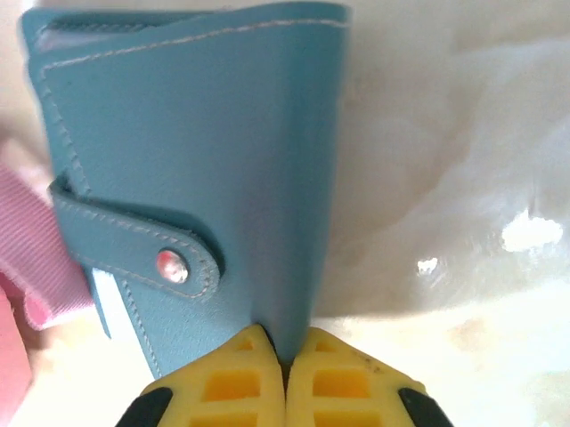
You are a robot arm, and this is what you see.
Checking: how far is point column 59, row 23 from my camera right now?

roughly 0.082 m

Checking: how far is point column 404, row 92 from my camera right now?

roughly 0.071 m

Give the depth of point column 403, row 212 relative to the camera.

roughly 0.082 m

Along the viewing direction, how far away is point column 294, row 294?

roughly 0.079 m

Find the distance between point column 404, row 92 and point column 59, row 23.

roughly 0.081 m

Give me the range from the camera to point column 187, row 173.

roughly 0.077 m

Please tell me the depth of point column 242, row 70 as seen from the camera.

roughly 0.062 m

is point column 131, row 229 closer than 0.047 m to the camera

no

